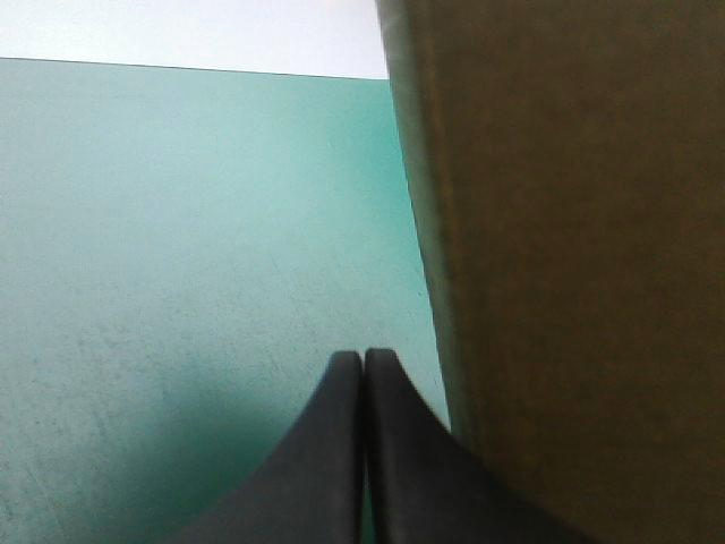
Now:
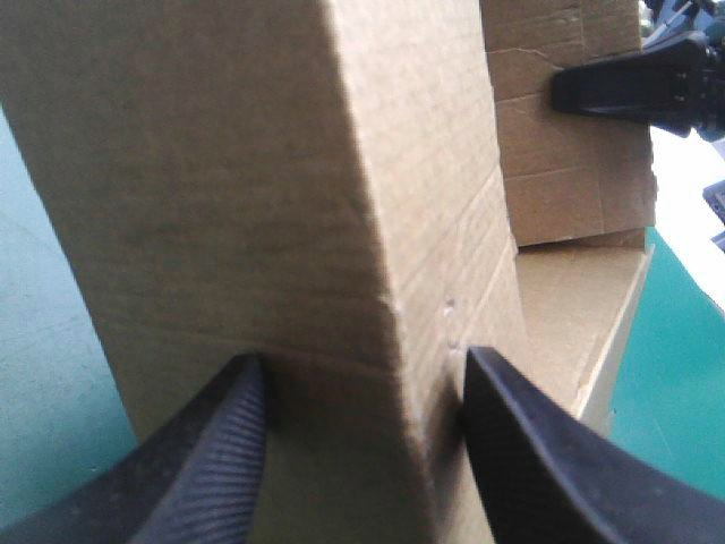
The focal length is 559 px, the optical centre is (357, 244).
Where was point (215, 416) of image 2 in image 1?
on the gripper
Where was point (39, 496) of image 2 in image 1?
out of view
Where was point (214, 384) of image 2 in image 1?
on the gripper
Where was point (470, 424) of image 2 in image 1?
on the gripper
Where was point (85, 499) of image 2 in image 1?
on the gripper
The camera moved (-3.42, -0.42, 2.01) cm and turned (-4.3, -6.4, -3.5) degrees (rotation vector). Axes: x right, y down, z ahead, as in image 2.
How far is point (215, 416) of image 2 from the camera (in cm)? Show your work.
Same point in image 1: it moves with the camera, so can't triangulate
Depth by eye ≈ 8.9 cm
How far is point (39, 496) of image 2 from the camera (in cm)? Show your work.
Same point in image 1: out of view, so can't triangulate
Depth by eye ≈ 32.2 cm
